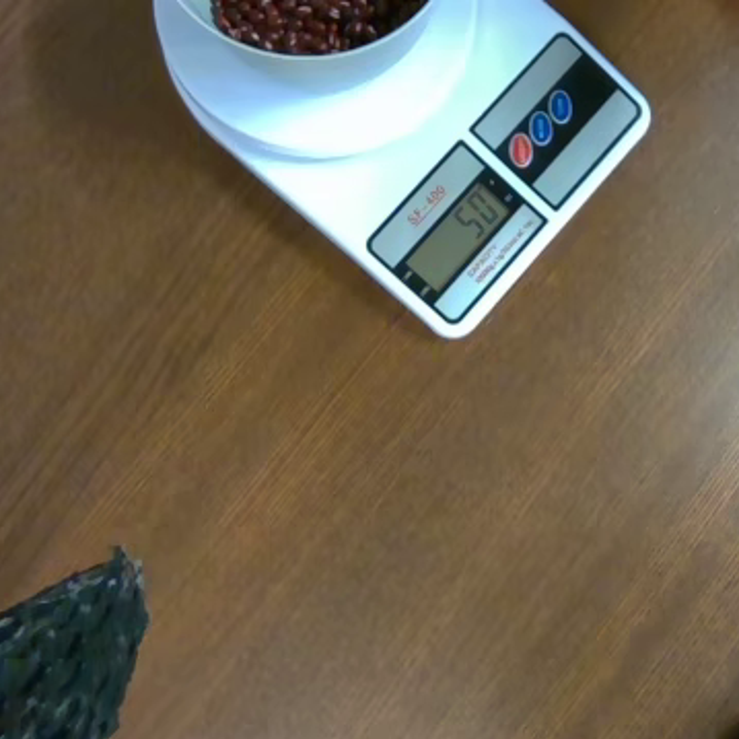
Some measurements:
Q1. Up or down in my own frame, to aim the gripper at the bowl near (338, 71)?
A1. Up

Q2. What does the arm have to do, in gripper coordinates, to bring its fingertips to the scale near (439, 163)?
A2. 0.5 inches to the left, 0.9 inches up, 9.8 inches forward

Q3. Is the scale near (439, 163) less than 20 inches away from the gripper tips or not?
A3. Yes

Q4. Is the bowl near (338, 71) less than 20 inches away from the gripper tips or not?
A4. Yes

